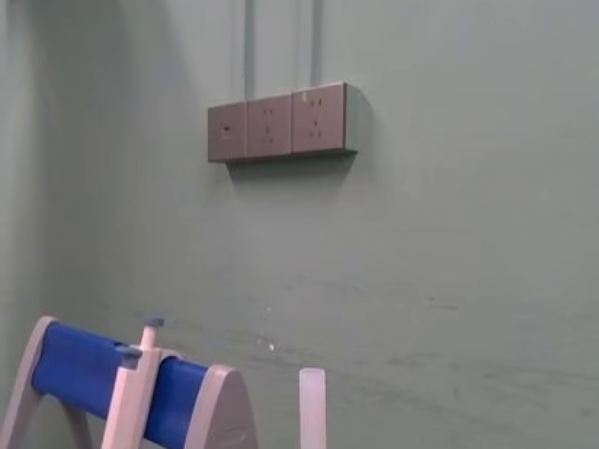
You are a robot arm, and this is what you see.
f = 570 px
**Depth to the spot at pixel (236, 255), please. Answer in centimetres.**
About 93.2 centimetres

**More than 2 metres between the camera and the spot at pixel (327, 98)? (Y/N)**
N

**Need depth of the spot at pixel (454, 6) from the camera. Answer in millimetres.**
About 719 millimetres

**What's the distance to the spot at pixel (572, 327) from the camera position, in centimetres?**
About 61.9 centimetres

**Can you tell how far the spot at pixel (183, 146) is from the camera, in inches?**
About 40.0 inches

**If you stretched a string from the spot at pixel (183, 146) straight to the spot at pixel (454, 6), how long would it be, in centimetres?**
About 50.4 centimetres

